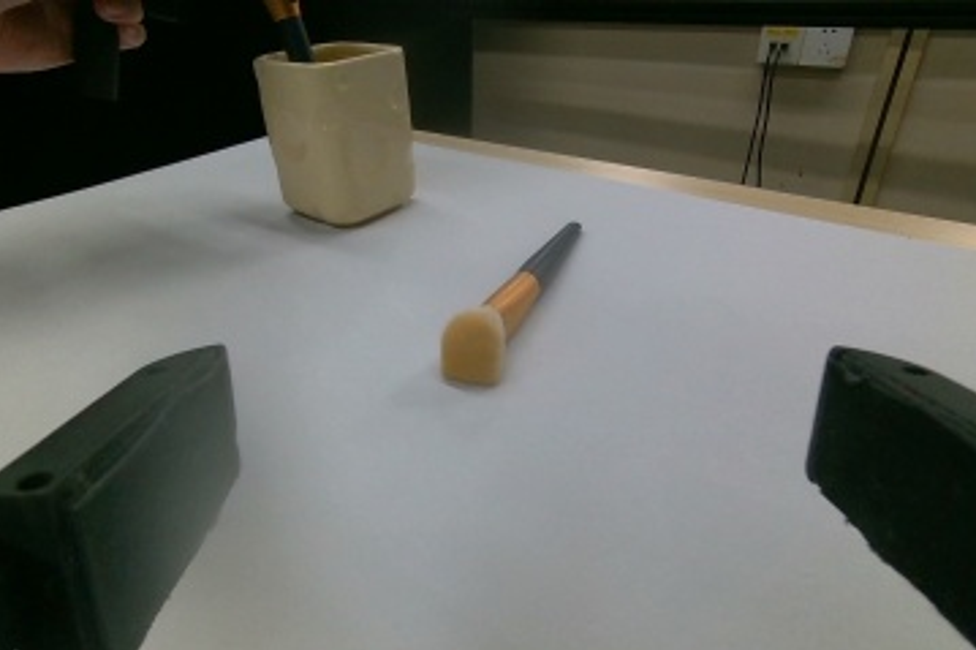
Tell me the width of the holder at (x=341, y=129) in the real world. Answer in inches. 3.6
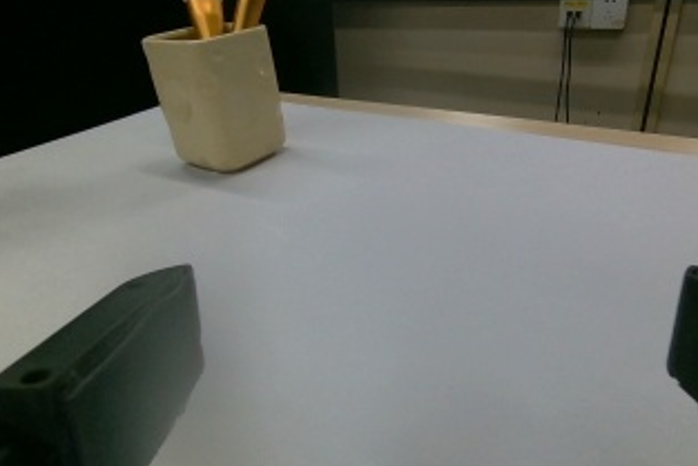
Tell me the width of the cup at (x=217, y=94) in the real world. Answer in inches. 3.9
